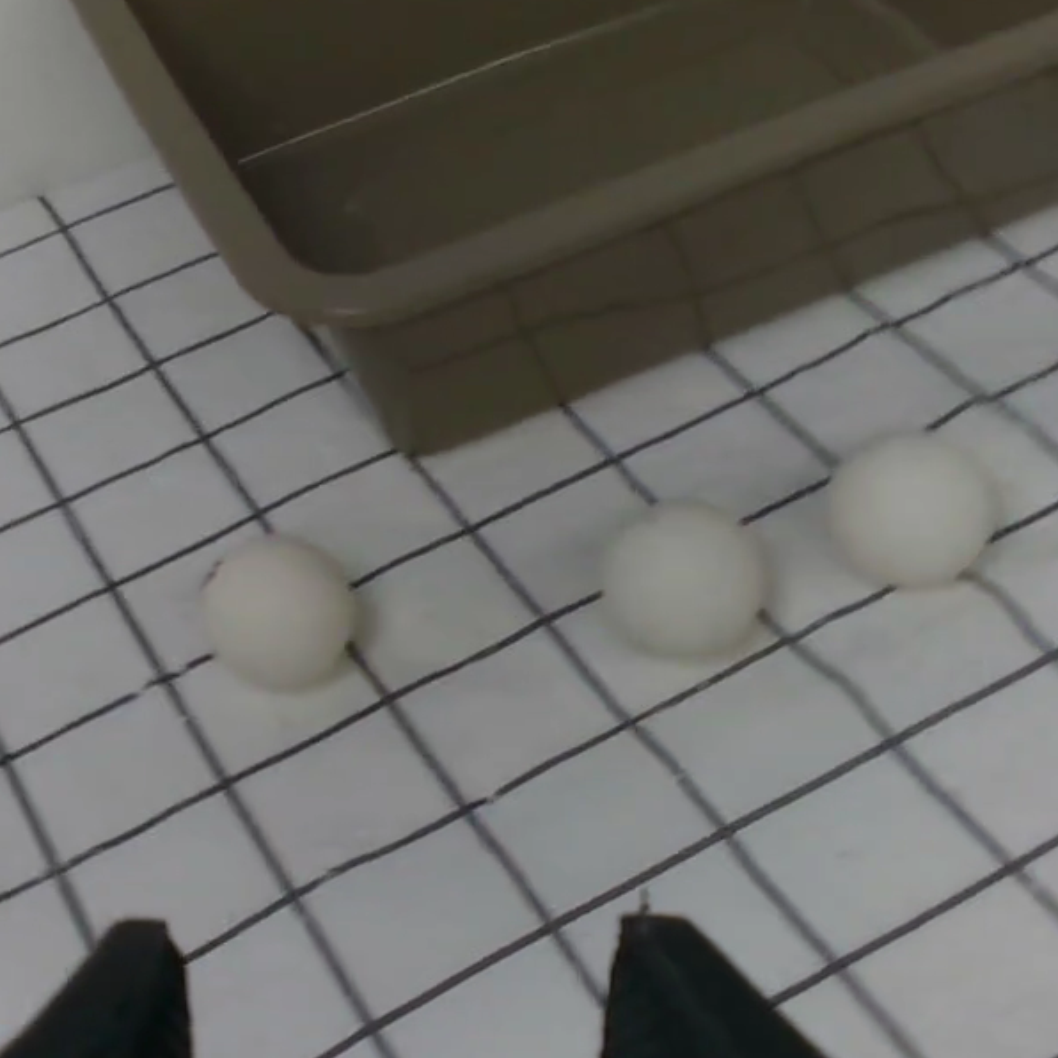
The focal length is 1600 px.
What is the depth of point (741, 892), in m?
0.367
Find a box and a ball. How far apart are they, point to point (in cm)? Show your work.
Box: pixel (529, 174), depth ≈ 53.3 cm
Ball: pixel (686, 565), depth ≈ 38.8 cm
Gap in the image plane ≈ 13.8 cm
Depth gap = 53.3 − 38.8 = 14.5 cm
Distance = √(gap in the image plane² + depth gap²) = √(13.8² + 14.5²) = 20.0 cm
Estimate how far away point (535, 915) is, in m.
0.371
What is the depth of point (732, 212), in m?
0.415
